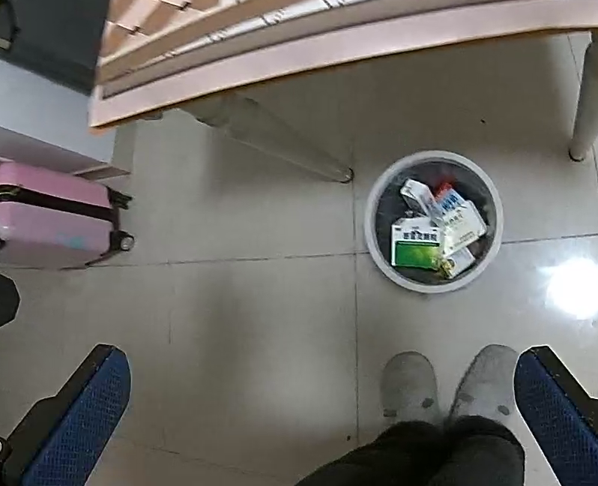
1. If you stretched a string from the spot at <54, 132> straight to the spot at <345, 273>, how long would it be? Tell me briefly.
Close to 0.94 m.
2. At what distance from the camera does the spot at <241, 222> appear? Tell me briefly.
Depth: 1.25 m.
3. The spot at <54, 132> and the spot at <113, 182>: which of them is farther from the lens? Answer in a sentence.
The spot at <113, 182> sits farther back.
